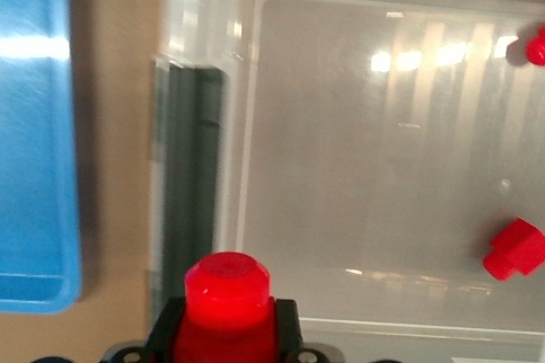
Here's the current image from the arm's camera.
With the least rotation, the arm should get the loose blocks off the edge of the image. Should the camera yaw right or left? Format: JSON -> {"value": "left"}
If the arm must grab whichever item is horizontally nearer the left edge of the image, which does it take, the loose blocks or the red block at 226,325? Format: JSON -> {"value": "the red block"}
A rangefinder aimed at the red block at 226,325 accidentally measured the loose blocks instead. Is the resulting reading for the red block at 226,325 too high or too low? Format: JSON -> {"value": "too high"}
